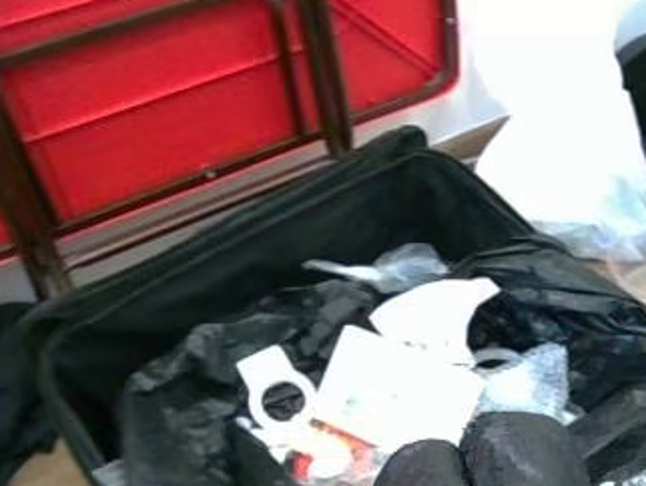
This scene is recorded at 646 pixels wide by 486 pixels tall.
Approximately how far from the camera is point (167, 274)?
0.760m

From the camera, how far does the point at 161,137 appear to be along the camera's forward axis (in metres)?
0.997

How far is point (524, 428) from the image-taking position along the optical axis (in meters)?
0.090

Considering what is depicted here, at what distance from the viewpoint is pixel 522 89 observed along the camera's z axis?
3.638 ft

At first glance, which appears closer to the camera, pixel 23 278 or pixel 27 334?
pixel 27 334

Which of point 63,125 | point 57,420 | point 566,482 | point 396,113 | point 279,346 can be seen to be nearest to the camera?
point 566,482

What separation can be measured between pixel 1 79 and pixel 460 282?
0.515 metres

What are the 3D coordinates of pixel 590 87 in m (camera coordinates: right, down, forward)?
(0.349, -0.201, 1.046)

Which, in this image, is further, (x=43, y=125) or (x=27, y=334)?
(x=43, y=125)

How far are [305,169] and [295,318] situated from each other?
1.116ft

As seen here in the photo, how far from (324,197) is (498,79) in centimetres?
44.6

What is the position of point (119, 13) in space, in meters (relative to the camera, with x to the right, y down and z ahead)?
(-0.209, -0.238, 0.914)

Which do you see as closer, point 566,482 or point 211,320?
point 566,482

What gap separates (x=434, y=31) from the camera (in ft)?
3.603

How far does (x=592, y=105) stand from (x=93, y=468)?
29.71 inches

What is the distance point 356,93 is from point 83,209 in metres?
0.370

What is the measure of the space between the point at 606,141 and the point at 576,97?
0.228 ft

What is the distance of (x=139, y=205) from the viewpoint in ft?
3.320

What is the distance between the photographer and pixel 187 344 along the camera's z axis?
0.769 m

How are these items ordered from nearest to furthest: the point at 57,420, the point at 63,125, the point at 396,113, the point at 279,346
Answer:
the point at 57,420 < the point at 279,346 < the point at 63,125 < the point at 396,113

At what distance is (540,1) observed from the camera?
1234mm

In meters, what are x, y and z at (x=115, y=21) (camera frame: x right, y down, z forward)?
(-0.213, -0.230, 0.913)

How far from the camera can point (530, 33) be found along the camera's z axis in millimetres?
1106
